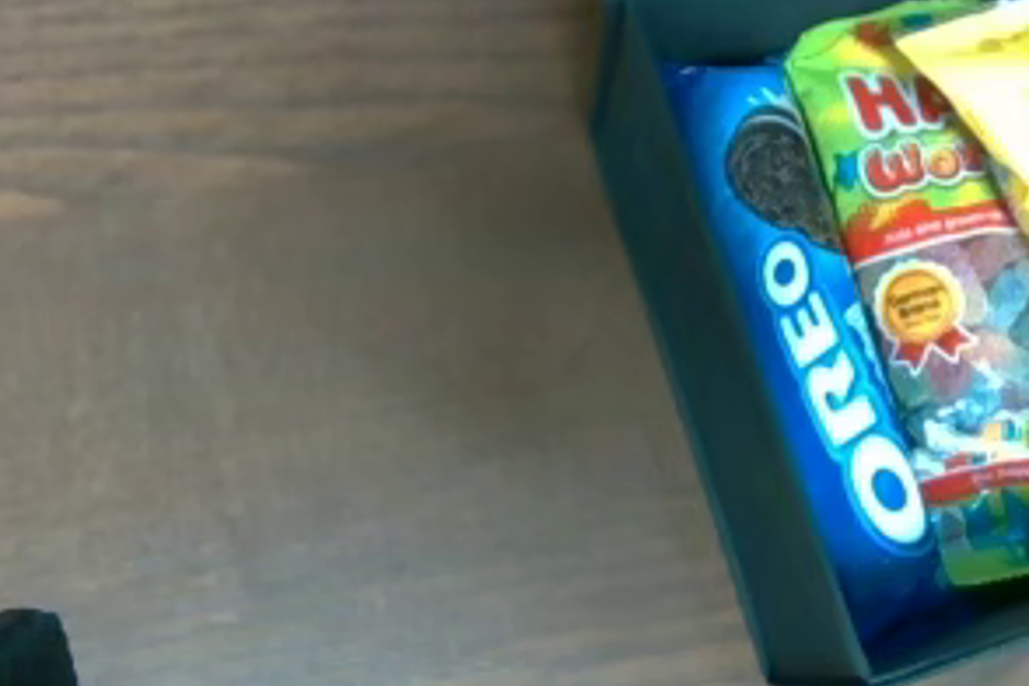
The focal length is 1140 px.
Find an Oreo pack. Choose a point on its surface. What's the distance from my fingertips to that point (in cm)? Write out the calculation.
Where the fingertips would meet: pixel (576, 673), depth ≈ 9.5 cm
Oreo pack: pixel (757, 169), depth ≈ 32.1 cm
Forward = object depth - fingertip depth = 32.1 - 9.5 = 22.6 cm
Right of the fingertips ≈ 4.9 cm
Down from the fingertips ≈ -6.2 cm
Total distance = √(forward² + right² + down²) = √(22.6² + 4.9² + (-6.2)²) = 23.9 cm
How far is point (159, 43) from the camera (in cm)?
36.8
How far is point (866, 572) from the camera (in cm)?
29.5
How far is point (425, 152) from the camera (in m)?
0.36
